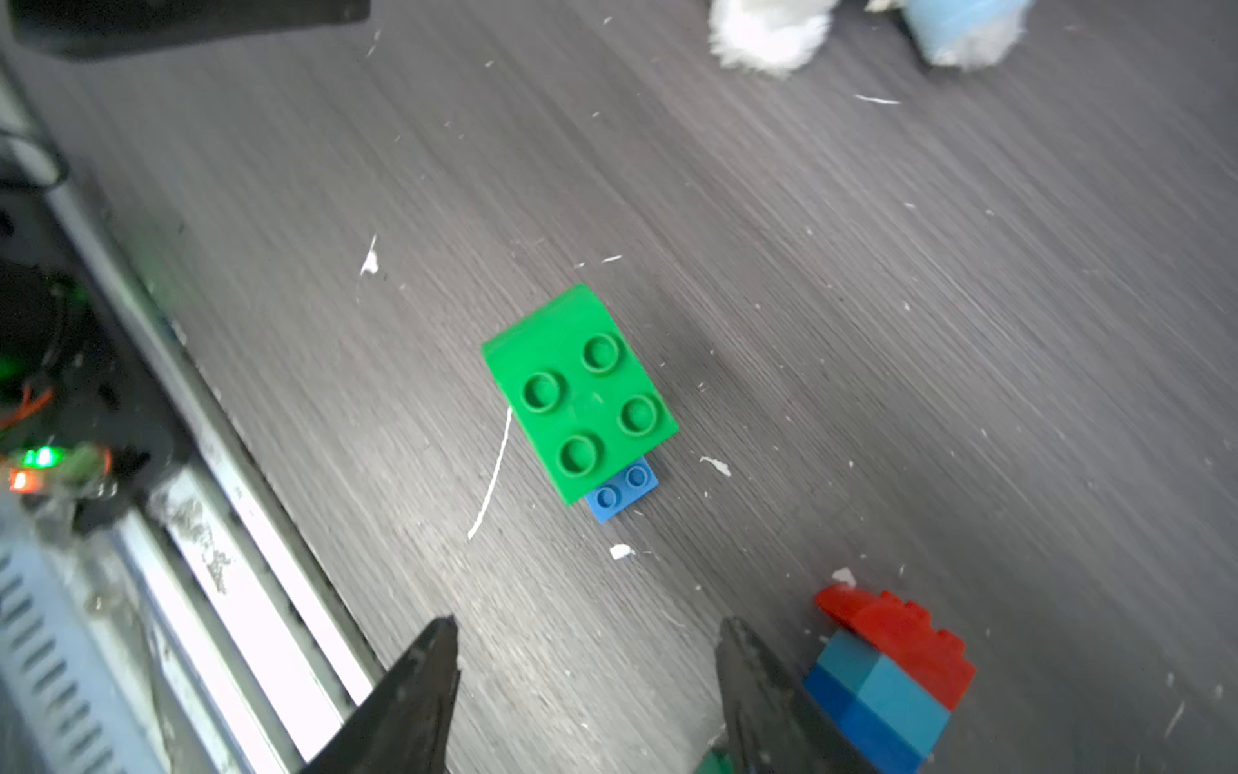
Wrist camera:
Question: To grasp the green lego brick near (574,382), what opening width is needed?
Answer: Around 31 millimetres

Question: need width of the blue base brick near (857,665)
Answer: Around 19 millimetres

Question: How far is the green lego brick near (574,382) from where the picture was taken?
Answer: Around 102 millimetres

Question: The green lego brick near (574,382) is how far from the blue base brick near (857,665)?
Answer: Around 169 millimetres

